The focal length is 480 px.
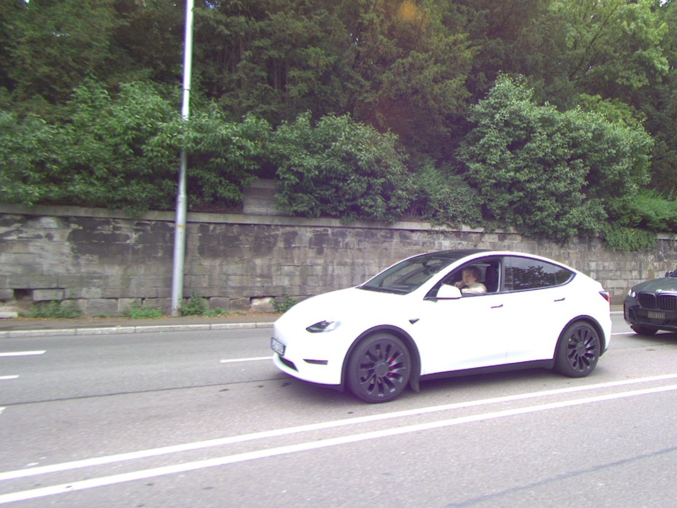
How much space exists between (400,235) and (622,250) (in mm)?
8905

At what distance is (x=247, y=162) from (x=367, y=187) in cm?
304

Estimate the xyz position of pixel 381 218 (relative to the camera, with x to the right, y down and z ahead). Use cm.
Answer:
(119, -92, 1287)

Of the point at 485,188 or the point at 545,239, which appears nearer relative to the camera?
the point at 485,188

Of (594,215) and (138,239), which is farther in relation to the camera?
(594,215)

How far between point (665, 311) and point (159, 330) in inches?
371

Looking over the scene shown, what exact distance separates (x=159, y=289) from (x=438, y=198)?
750cm

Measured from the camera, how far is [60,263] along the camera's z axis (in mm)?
10578

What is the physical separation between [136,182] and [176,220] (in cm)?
109

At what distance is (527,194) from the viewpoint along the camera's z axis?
14.2 metres

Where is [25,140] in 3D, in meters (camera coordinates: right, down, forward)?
(-5.95, -2.09, 9.89)

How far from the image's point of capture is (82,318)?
10126mm

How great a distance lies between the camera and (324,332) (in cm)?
482

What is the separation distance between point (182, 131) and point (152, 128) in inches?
24.2

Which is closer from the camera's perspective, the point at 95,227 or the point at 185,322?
the point at 185,322

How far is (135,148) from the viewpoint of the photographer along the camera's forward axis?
1221 centimetres

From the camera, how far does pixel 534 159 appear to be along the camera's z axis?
14402 millimetres

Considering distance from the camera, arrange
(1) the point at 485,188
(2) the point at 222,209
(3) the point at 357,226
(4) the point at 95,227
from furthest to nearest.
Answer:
(1) the point at 485,188, (3) the point at 357,226, (2) the point at 222,209, (4) the point at 95,227

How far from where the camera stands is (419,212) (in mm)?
13462

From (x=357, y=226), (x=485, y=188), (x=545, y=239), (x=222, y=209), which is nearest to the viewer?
(x=222, y=209)

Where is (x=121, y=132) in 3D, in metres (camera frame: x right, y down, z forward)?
(-4.35, -2.37, 10.25)

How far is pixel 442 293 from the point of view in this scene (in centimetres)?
518

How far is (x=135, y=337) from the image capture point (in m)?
8.67
